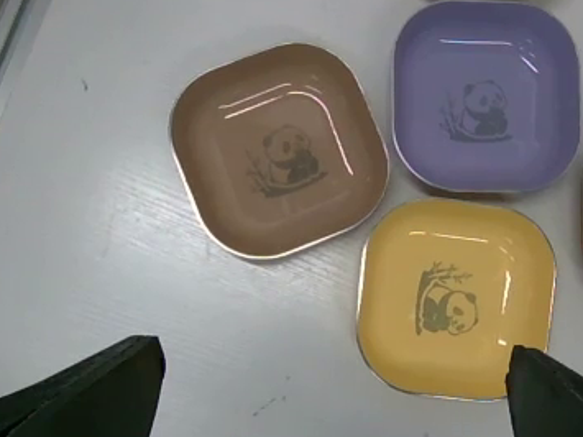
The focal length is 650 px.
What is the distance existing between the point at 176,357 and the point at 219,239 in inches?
3.73

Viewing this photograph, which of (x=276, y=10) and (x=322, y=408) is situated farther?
(x=276, y=10)

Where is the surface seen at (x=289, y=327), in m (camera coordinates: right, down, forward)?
(-0.001, 0.083, 0.487)

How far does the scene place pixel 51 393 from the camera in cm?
10.7

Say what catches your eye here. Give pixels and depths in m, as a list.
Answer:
- yellow plate (457, 298): 0.486 m

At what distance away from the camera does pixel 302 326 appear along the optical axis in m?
0.487

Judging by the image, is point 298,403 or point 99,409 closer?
point 99,409

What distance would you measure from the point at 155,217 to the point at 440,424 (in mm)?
268

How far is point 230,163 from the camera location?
503 millimetres

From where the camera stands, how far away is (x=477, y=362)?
478 millimetres

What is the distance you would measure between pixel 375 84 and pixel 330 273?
151 millimetres

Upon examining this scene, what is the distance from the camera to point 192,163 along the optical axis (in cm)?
49.8

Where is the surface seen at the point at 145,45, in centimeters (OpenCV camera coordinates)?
(-10.9, -13.0, 51.7)

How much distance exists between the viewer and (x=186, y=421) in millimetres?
480

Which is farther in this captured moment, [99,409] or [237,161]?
[237,161]

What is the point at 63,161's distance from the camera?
1.660 feet

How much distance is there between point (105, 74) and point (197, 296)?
181 millimetres

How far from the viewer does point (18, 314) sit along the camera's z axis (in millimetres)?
492
